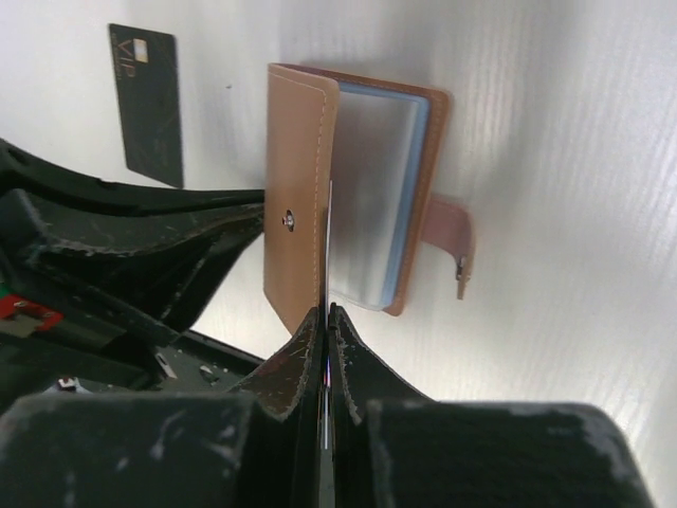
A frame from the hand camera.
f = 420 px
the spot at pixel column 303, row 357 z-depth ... 9.5 centimeters
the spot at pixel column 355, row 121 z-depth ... 17.1 centimeters
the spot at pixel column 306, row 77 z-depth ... 13.5 centimeters
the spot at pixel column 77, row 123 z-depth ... 28.1 centimeters
